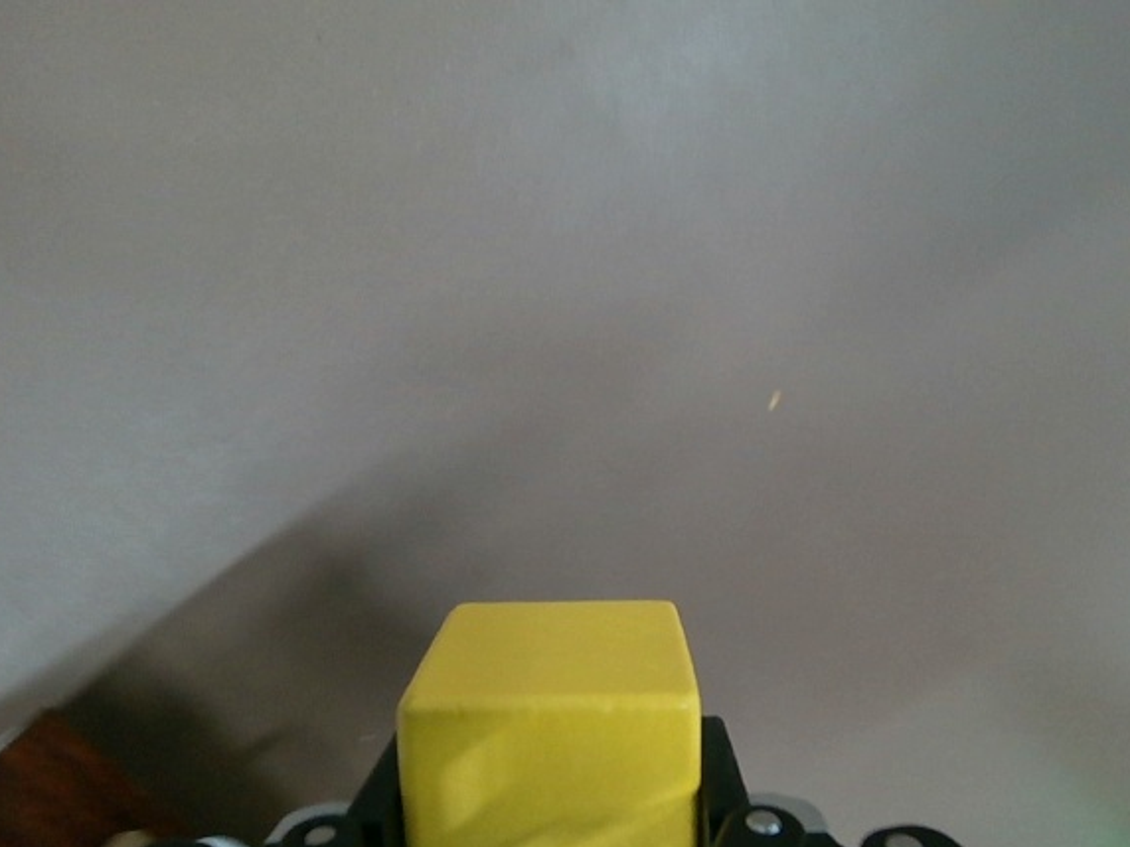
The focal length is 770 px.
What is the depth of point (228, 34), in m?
0.337
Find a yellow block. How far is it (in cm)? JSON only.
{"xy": [548, 719], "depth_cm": 11.8}
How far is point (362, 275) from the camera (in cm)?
37.2
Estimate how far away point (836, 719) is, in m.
0.467
